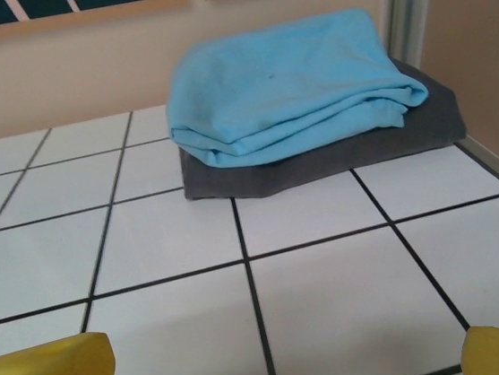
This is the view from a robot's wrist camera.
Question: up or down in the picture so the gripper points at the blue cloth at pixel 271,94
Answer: Up

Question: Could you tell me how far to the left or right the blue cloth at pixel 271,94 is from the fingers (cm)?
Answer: Left by 0.8 centimeters

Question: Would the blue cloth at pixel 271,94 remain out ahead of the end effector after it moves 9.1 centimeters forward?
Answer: Yep

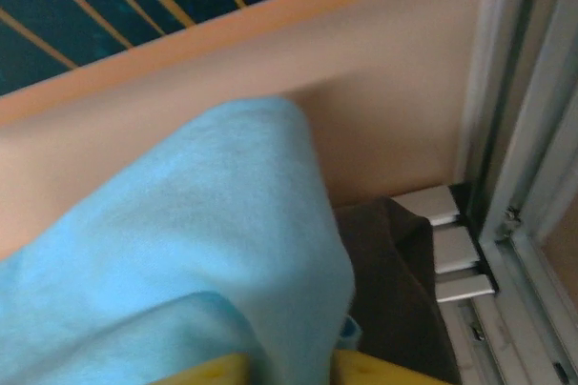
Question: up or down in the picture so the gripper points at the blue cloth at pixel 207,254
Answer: Up

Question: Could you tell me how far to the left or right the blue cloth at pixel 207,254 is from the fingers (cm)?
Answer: Left by 2.4 centimeters

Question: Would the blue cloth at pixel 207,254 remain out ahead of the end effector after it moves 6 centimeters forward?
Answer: Nope

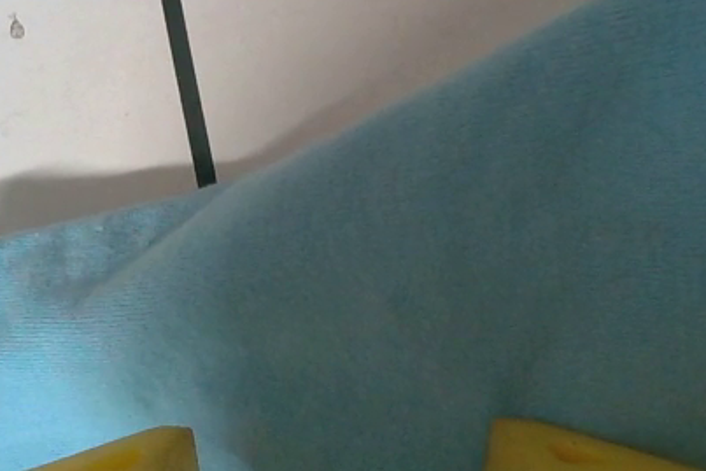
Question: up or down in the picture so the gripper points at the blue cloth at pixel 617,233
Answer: Up

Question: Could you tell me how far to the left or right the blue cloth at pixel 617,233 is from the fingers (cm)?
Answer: Right by 3.5 centimeters

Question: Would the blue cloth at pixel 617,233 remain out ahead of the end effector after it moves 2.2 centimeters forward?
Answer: Nope

